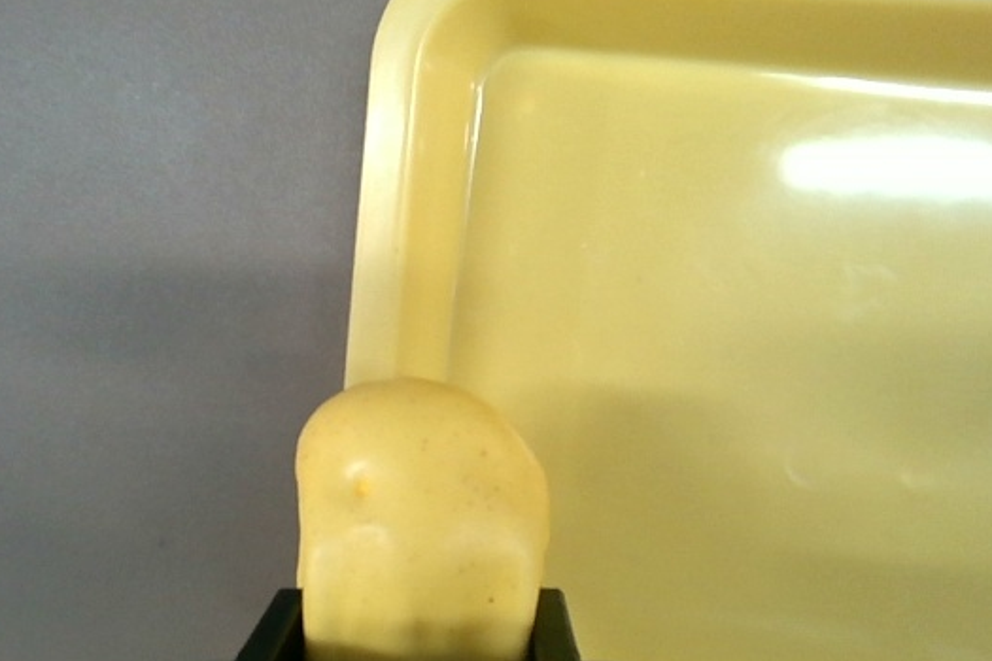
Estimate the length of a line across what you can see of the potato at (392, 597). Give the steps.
Physical size ≈ 4.5 cm
Opposite edges: (303, 599), (537, 595)
Size in pixels = √((537 − 303)² + (599 − 595)²) = 234 px
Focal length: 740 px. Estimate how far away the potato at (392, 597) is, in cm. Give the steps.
Distance = focal length × physical size ÷ size in pixels = 740 × 4.5 ÷ 234 = 14.2 cm
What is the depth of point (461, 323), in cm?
23.7
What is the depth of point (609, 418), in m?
0.231
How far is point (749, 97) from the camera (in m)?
0.208
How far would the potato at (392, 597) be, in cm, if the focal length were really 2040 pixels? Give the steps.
Distance = focal length × physical size ÷ size in pixels = 2040 × 4.5 ÷ 234 = 39.2 cm
